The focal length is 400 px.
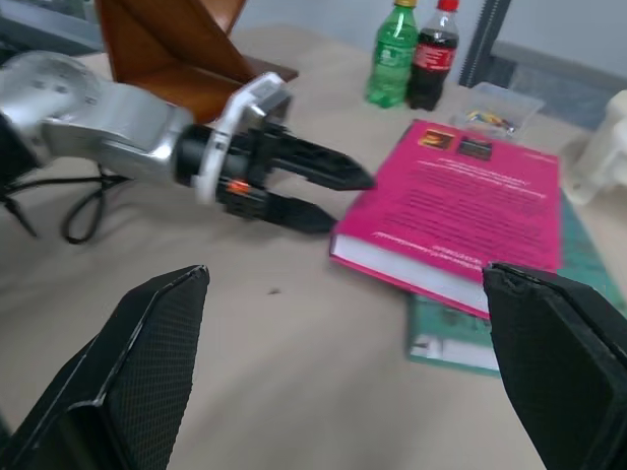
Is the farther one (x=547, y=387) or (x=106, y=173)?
(x=106, y=173)

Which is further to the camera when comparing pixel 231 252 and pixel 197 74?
pixel 197 74

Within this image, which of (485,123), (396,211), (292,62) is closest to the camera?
(396,211)

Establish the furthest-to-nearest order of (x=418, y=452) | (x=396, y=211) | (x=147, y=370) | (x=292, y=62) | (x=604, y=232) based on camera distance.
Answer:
(x=292, y=62), (x=604, y=232), (x=396, y=211), (x=418, y=452), (x=147, y=370)

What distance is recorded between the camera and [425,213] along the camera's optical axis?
32.7cm

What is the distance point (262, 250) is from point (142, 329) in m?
0.284

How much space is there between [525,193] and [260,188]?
0.803 feet

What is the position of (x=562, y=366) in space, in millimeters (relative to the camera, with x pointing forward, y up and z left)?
(68, -23, -43)

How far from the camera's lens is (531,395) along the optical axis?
0.253 ft

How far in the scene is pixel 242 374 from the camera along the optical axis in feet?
0.860

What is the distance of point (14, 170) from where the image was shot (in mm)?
254

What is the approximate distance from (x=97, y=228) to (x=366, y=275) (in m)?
0.240

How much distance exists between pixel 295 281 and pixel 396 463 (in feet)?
0.498

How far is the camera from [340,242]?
0.995 ft

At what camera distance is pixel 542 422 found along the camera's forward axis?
0.073 meters

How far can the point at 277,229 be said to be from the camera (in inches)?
14.61

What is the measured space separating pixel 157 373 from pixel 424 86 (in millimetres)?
614

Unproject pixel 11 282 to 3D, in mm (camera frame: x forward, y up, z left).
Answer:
(297, -36, 230)

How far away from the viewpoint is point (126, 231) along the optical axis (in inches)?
13.68

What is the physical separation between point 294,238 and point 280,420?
6.58 inches

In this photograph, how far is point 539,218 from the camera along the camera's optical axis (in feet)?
1.114

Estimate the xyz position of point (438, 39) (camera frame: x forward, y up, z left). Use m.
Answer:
(0.561, 0.277, -0.176)
